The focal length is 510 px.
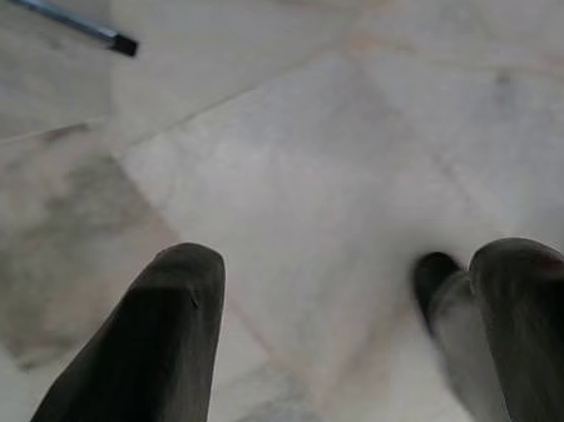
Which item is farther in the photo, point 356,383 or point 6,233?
point 6,233

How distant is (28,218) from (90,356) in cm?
72.7

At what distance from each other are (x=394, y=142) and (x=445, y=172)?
0.239 feet

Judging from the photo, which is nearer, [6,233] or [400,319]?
[400,319]

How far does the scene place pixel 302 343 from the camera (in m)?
0.646

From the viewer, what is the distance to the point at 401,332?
0.623m

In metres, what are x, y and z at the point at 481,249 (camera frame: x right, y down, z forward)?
(0.042, 0.008, 0.105)

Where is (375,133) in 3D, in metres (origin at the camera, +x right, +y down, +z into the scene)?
(0.116, -0.096, 0.631)

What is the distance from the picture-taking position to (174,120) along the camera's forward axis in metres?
0.675

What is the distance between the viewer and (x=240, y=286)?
0.661 m

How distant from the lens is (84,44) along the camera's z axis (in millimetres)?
697

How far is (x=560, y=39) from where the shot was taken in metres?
0.595

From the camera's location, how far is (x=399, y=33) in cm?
62.5

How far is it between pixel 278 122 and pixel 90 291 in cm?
33.8

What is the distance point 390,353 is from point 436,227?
0.551ft

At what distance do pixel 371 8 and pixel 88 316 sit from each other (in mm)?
544

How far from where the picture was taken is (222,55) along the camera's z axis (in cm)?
66.3

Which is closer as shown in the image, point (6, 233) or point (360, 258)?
point (360, 258)

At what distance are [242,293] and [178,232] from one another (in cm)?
11.6

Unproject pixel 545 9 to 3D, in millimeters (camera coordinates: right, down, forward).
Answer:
(315, -241, 598)

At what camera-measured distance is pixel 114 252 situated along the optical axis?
692mm
